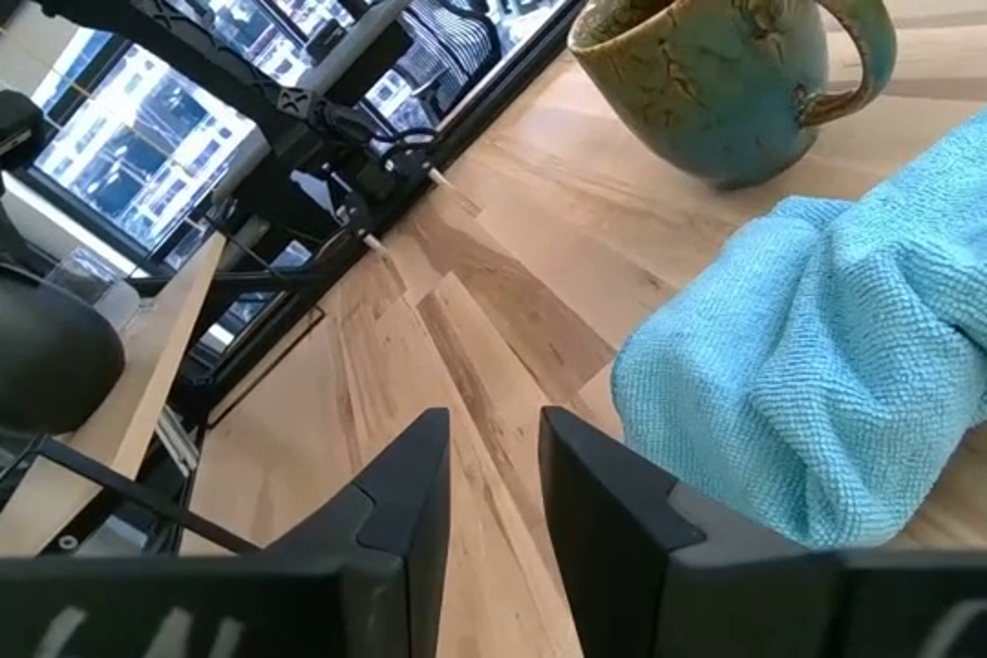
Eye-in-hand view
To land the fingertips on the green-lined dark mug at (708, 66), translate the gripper 102 millimetres to the right, 73 millimetres up and 182 millimetres forward.
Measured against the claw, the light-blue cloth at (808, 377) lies right.
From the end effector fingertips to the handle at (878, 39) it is 216 millimetres.
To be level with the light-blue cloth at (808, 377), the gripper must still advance 55 millimetres.
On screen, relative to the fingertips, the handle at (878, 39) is higher.
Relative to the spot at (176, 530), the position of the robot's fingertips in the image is higher.
